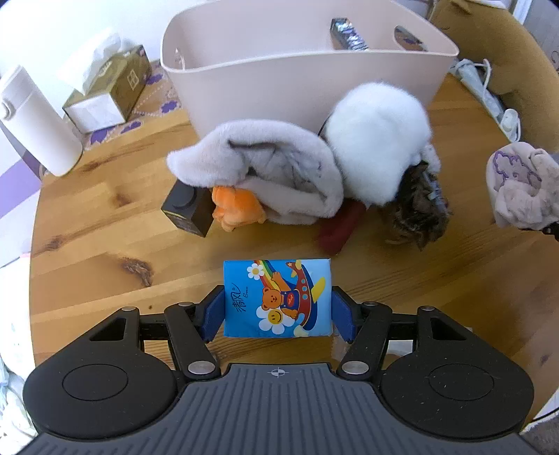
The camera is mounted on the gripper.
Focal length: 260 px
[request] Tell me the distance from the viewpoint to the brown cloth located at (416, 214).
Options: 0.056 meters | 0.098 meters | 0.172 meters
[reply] 0.172 meters
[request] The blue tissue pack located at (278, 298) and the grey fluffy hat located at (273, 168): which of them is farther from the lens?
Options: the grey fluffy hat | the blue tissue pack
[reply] the grey fluffy hat
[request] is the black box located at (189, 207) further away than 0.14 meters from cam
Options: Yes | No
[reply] Yes
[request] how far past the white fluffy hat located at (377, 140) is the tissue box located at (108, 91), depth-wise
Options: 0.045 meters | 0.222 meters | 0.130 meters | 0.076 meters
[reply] 0.076 meters
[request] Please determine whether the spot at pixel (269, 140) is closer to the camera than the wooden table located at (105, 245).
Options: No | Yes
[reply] Yes
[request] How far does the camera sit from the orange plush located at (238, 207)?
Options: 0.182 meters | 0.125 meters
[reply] 0.182 meters
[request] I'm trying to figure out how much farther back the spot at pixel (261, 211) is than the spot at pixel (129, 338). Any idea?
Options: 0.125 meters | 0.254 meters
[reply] 0.125 meters
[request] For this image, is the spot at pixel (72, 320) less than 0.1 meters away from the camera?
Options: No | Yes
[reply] No
